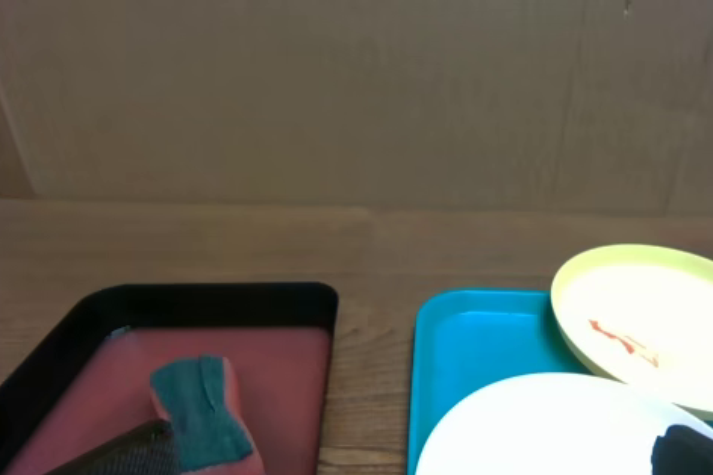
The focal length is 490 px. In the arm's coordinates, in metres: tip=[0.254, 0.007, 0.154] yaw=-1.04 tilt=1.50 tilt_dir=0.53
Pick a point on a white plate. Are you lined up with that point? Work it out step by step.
White plate: pixel (535, 459)
Spot straight below the gripper: below the image
Offset right in the image ≈ 0.074 m
Offset up in the image ≈ 0.130 m
Image right, in the arm's axes = (cos(yaw), sin(yaw)) = (cos(-1.04), sin(-1.04)) = (0.506, -0.862)
Image up, in the arm's axes = (-sin(yaw), cos(yaw)) = (0.862, 0.506)
Move = offset right * image right + offset up * image up = 0.074 * (0.506, -0.862) + 0.130 * (0.862, 0.506) = (0.150, 0.002) m
New position = tip + move = (0.254, 0.007) + (0.150, 0.002) = (0.404, 0.009) m
Length of the move = sqrt(0.150^2 + 0.002^2) = 0.150 m
Lined up (within 0.02 m)? 0.150 >= 0.02, so no
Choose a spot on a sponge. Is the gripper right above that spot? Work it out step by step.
Sponge: pixel (196, 400)
Spot straight below the gripper: below the image
Offset right in the image ≈ -0.127 m
Offset up in the image ≈ 0.144 m
Image right, in the arm's axes = (cos(yaw), sin(yaw)) = (cos(-1.04), sin(-1.04)) = (0.506, -0.862)
Image up, in the arm's axes = (-sin(yaw), cos(yaw)) = (0.862, 0.506)
Move = offset right * image right + offset up * image up = -0.127 * (0.506, -0.862) + 0.144 * (0.862, 0.506) = (0.060, 0.182) m
New position = tip + move = (0.254, 0.007) + (0.060, 0.182) = (0.314, 0.189) m
Length of the move = sqrt(0.060^2 + 0.182^2) = 0.192 m
Lined up (within 0.02 m)? 0.192 >= 0.02, so no
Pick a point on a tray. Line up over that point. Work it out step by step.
Tray: pixel (488, 339)
Spot straight below the gripper: below the image
Offset right in the image ≈ 0.059 m
Offset up in the image ≈ 0.244 m
Image right, in the arm's axes = (cos(yaw), sin(yaw)) = (cos(-1.04), sin(-1.04)) = (0.506, -0.862)
Image up, in the arm's axes = (-sin(yaw), cos(yaw)) = (0.862, 0.506)
Move = offset right * image right + offset up * image up = 0.059 * (0.506, -0.862) + 0.244 * (0.862, 0.506) = (0.240, 0.073) m
New position = tip + move = (0.254, 0.007) + (0.240, 0.073) = (0.494, 0.080) m
Length of the move = sqrt(0.240^2 + 0.073^2) = 0.251 m
Lined up to begin with (within 0.02 m)? 0.251 >= 0.02, so no
